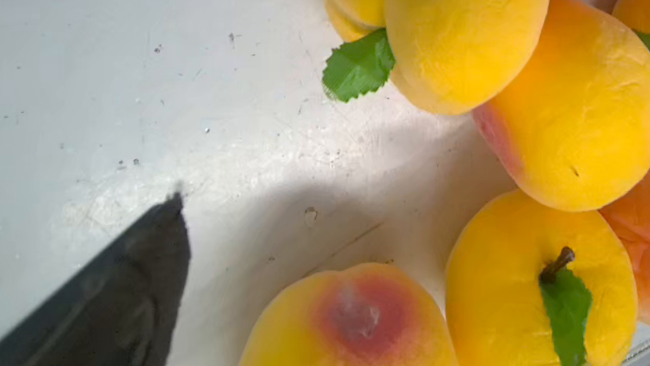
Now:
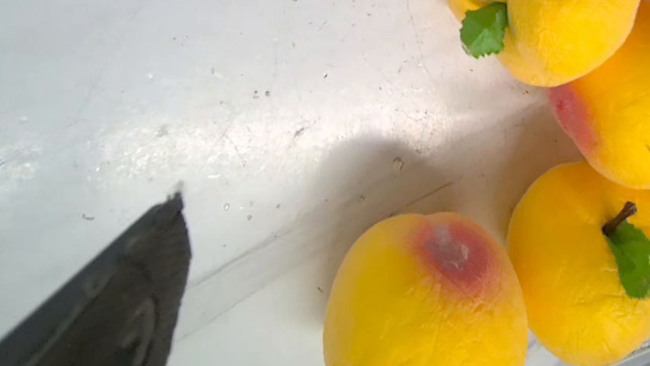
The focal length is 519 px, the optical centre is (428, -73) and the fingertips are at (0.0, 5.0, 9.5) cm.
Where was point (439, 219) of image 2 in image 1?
[353, 276]
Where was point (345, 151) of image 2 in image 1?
[243, 211]
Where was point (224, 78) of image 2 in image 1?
[77, 153]
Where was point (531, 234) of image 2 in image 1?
[461, 287]
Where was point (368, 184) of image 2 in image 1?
[277, 243]
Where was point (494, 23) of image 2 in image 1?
[372, 55]
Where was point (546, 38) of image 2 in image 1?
[428, 68]
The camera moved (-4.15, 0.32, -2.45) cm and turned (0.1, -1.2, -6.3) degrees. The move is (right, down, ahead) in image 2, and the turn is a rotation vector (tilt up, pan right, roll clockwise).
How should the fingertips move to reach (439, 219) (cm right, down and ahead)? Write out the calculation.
Match in image 1: (353, 276)
Lens distortion: small
With the camera's turn undone = (353, 276) rotated by (-0.1, 1.2, 6.3) degrees = (326, 266)
Parallax in x = 326 - 439 = -113 px
Pixels from centre = 326 - 428 = -102 px
Depth = (focal length * move right - pixels from centre * move ahead) / parallax = (519 * (-4.15) - (-102) * (-2.45)) / (-113) = (-2153.85 - 249.9) / (-113) = -2403.75 / (-113) = 21.3 cm
Right of the camera ~ 0.4 cm
Down from the camera ~ 11.2 cm
From the fingertips = (right, down, depth) - fingertips = (0.4, 11.2, 21.3) - (0.0, 5.0, 9.5) = (0.4, 6.2, 11.8) cm
If I closed now, would that point be between the fingertips? no
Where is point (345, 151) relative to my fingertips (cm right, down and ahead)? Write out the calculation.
Match in image 1: (243, 211)
Lens distortion: small
With the camera's turn undone = (243, 211) rotated by (-0.1, 1.2, 6.3) degrees = (225, 189)
Parallax in x = 225 - 345 = -120 px
Pixels from centre = 225 - 428 = -203 px
Depth = (focal length * move right - pixels from centre * move ahead) / parallax = (519 * (-4.15) - (-203) * (-2.45)) / (-120) = (-2153.85 - 497.35) / (-120) = -2651.2 / (-120) = 22.1 cm
Right of the camera ~ -3.6 cm
Down from the camera ~ 8.9 cm
From the fingertips = (right, down, depth) - fingertips = (-3.6, 8.9, 22.1) - (0.0, 5.0, 9.5) = (-3.6, 3.9, 12.6) cm
If I closed now, would that point be between the fingertips? no
